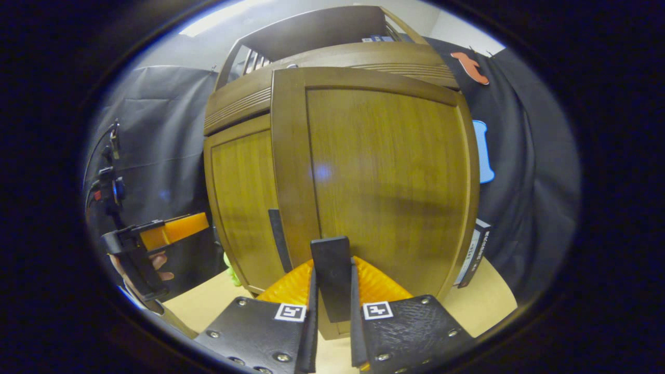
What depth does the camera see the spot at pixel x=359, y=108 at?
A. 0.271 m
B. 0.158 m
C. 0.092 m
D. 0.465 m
B.
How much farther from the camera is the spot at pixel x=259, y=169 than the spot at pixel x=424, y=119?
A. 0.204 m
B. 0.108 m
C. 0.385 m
B.
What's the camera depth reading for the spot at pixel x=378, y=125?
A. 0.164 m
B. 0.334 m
A.
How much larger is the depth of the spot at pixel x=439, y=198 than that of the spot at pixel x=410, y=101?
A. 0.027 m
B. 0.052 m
A.
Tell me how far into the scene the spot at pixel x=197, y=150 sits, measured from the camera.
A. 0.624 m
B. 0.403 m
A.
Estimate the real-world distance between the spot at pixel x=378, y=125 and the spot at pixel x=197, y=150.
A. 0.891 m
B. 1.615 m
A.
